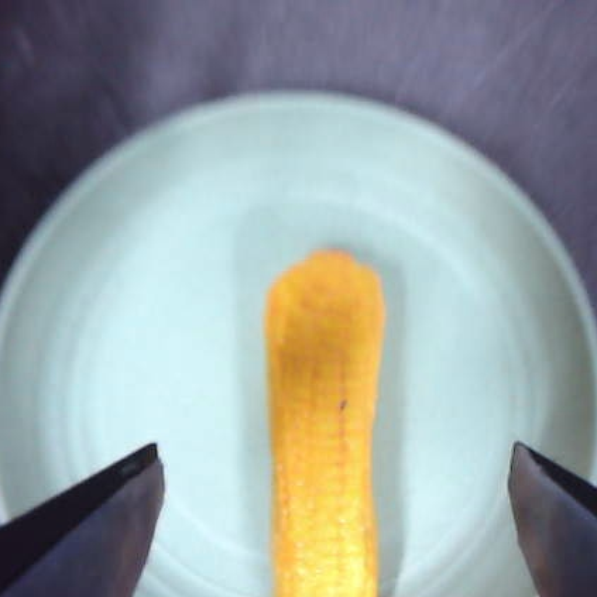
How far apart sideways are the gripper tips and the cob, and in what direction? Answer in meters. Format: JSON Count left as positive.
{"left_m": 0.004}
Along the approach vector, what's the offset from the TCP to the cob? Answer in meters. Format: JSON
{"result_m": 0.052}
